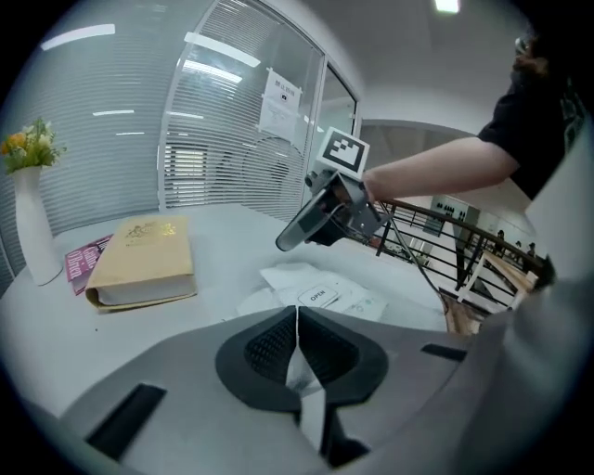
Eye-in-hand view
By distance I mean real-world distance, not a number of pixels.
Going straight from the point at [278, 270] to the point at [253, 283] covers 61mm.
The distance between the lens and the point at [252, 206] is 964mm.
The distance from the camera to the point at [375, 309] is 141mm.
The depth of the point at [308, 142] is 1144mm.
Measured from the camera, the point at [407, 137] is 2183mm away.
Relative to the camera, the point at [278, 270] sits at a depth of 202mm.
